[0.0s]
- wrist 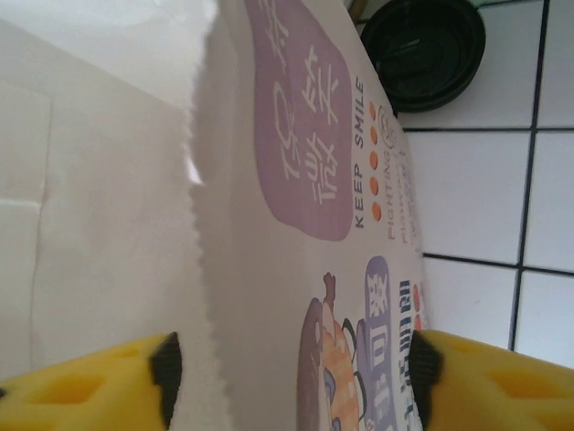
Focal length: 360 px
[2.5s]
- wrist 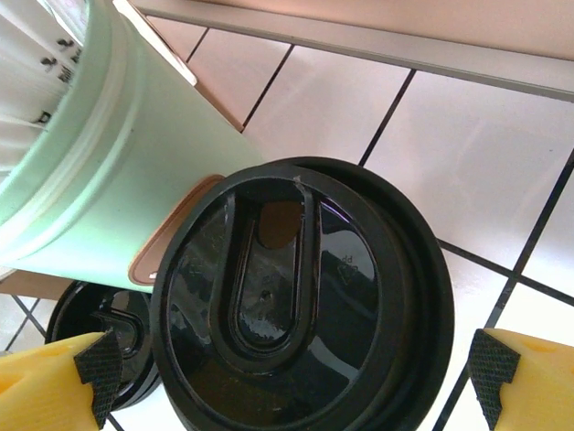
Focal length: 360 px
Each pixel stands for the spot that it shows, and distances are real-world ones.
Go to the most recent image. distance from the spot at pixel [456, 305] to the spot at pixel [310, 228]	0.128 m
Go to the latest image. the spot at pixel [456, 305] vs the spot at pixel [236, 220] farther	The spot at pixel [456, 305]
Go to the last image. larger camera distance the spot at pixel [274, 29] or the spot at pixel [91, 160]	The spot at pixel [274, 29]
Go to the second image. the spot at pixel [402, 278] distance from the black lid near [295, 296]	0.026 m
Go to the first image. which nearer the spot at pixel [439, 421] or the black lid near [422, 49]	The spot at pixel [439, 421]
